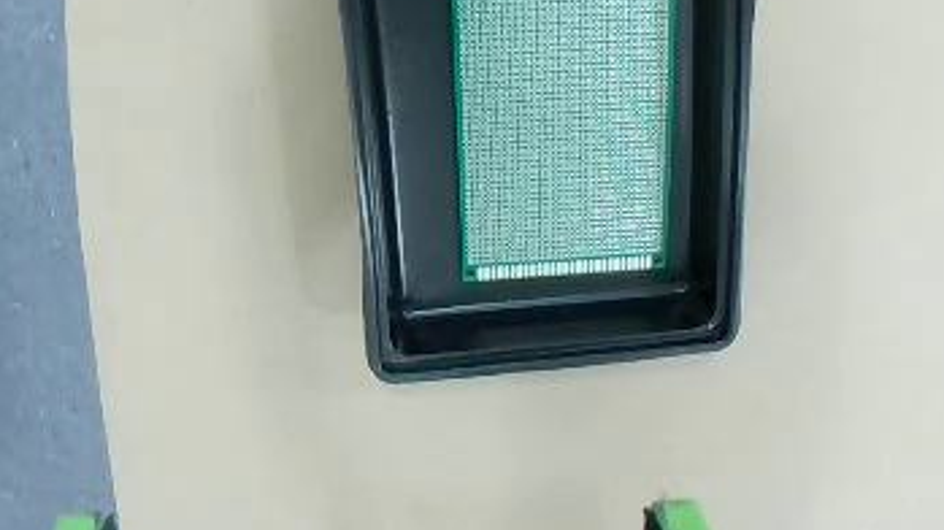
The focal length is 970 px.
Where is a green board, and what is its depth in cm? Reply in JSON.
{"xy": [563, 47], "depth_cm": 33.8}
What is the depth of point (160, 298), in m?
0.379
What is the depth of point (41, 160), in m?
1.301
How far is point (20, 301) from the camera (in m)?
1.388
